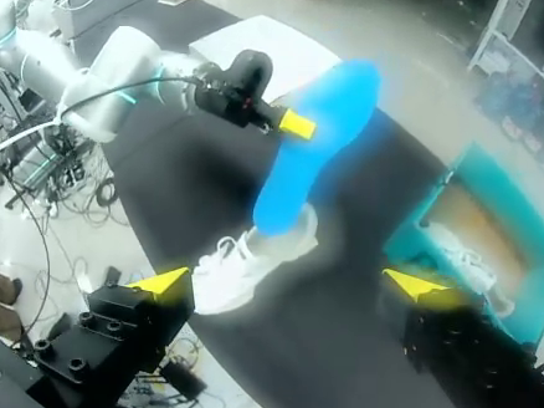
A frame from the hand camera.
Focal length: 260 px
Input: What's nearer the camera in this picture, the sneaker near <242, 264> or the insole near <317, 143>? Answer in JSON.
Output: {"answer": "insole"}
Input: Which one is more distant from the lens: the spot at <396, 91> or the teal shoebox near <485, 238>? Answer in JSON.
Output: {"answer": "spot at <396, 91>"}
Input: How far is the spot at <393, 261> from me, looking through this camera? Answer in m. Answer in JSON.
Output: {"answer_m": 0.503}
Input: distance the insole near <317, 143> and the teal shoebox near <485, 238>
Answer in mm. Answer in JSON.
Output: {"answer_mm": 540}
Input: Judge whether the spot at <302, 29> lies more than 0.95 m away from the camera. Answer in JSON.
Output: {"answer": true}
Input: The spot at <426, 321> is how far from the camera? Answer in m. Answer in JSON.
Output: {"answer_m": 0.063}
